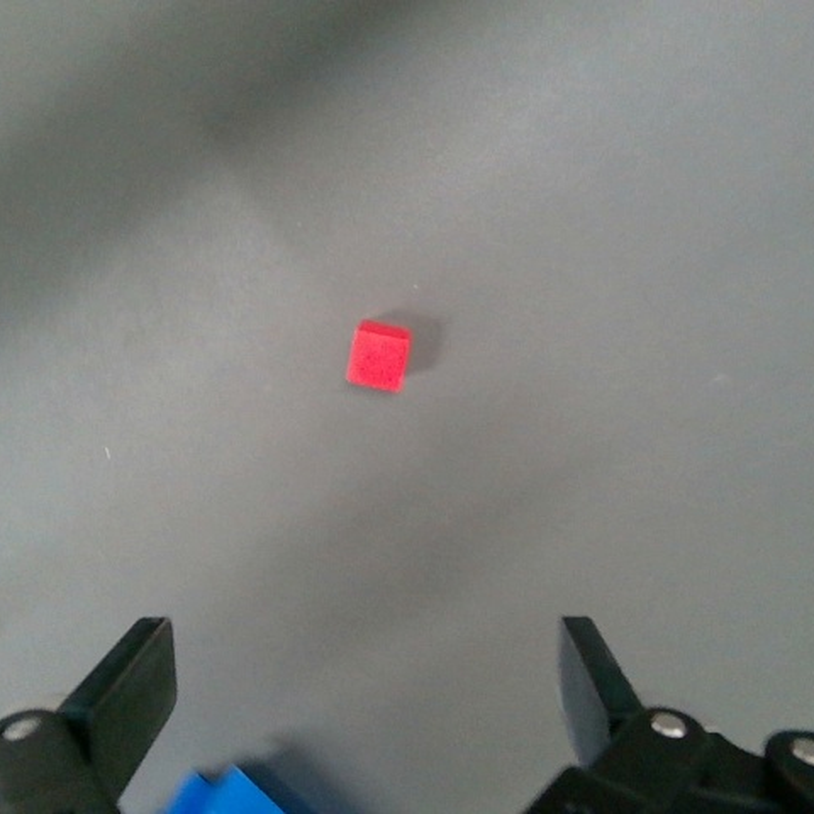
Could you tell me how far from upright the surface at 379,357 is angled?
86°
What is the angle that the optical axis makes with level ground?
73°
